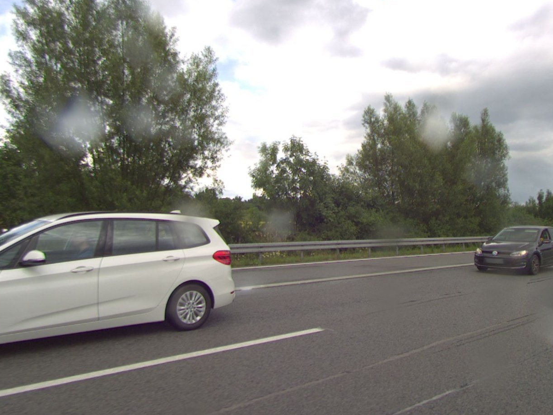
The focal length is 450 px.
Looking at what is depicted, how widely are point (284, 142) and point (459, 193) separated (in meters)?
11.7

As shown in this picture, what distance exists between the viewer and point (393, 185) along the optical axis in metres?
28.4

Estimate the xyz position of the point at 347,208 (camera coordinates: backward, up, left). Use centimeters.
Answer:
(-2503, -7, -400)

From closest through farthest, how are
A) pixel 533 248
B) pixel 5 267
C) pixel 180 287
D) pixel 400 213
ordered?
pixel 5 267 → pixel 180 287 → pixel 533 248 → pixel 400 213

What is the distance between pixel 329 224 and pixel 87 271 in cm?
1881

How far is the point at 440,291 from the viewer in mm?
9568

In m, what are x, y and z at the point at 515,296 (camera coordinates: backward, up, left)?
(-8.81, -1.74, -4.85)

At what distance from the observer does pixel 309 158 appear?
24.0 metres

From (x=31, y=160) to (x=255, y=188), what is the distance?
12130mm

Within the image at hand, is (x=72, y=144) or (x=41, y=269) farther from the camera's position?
(x=72, y=144)

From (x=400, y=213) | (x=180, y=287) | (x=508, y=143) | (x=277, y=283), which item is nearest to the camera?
(x=180, y=287)

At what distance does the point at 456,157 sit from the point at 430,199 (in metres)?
4.69

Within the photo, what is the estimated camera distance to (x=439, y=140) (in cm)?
2887

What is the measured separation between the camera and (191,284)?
6.24 metres

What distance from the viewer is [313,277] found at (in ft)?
39.0

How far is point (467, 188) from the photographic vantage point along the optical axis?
31.3 metres

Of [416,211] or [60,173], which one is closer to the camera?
[60,173]

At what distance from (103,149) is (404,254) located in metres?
13.2

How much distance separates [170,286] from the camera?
238 inches

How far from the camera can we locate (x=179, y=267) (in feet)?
20.2

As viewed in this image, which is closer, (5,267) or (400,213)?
(5,267)

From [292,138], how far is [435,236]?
1099 centimetres

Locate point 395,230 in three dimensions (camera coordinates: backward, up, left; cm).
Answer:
(-2411, -119, -652)
